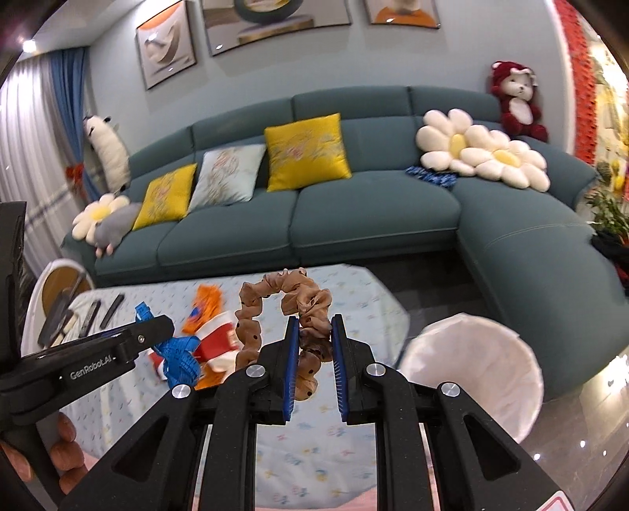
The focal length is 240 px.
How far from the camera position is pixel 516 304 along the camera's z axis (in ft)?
1.536

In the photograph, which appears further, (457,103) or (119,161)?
(119,161)

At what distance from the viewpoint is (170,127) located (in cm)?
135.5

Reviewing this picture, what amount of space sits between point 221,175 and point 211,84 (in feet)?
2.564

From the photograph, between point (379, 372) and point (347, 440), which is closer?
point (379, 372)

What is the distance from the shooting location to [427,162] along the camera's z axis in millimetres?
1115

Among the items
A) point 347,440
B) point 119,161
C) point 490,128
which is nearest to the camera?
point 347,440

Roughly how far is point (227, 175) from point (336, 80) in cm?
89.3

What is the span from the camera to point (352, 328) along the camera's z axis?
16.93 inches

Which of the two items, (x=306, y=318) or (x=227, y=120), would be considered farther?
(x=227, y=120)

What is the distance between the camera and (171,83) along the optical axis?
116.3cm

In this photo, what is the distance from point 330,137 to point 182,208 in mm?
906

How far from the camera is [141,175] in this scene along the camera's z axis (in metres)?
1.449

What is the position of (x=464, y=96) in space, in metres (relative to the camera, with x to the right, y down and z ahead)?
(0.936, -1.054, 1.046)

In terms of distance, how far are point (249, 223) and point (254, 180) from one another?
336 millimetres

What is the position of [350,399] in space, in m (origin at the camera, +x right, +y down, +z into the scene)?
(0.011, 0.044, 0.070)

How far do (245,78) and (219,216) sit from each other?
0.983m

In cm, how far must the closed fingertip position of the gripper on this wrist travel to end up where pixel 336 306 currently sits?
35.7

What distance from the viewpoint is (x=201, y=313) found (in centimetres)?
51.6

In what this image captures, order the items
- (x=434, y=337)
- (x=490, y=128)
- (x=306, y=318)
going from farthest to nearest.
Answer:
(x=490, y=128), (x=434, y=337), (x=306, y=318)

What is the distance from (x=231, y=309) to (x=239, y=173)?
2.862 feet

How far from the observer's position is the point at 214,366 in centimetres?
34.6

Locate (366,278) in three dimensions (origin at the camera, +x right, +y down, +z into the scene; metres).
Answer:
(0.111, 0.031, 0.532)

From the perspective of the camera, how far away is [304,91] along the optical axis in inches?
49.03

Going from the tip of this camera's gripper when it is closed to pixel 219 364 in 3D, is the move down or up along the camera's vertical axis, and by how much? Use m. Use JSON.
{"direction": "down", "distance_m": 0.123}

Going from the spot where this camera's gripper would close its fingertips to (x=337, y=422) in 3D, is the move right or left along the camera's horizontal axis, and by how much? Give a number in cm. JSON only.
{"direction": "right", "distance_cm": 2.9}

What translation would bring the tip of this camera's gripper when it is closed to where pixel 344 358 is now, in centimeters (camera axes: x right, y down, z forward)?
(1.0, -0.1, -4.1)
